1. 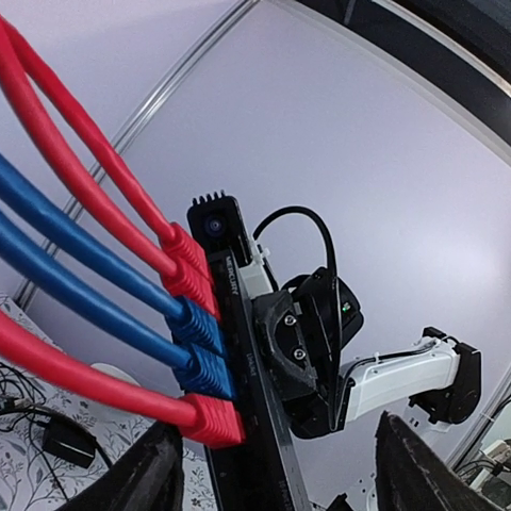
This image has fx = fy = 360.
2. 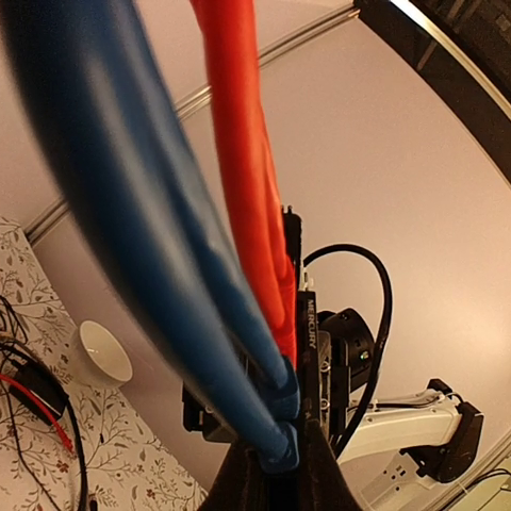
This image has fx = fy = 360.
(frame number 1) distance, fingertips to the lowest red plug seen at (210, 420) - 2.4cm
